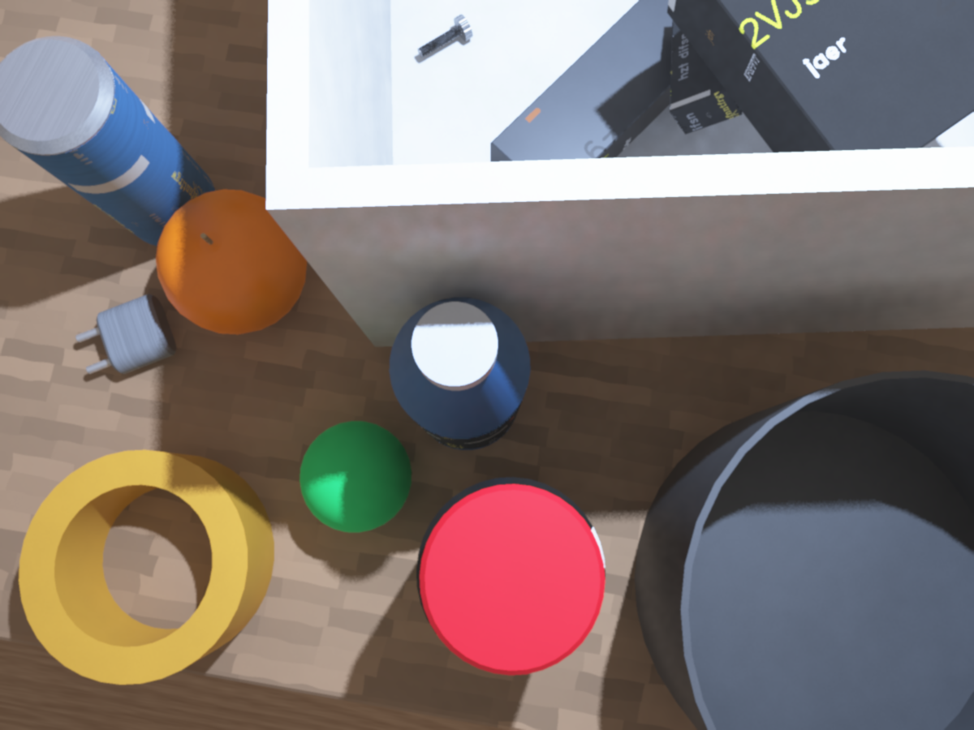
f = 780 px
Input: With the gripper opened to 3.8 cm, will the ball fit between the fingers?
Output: no
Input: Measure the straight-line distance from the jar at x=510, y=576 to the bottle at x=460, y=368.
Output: 7.5 cm
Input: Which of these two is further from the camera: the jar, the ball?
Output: the ball
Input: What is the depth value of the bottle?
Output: 27.3 cm
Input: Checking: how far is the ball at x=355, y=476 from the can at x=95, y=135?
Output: 18.6 cm
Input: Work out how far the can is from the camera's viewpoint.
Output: 32.5 cm
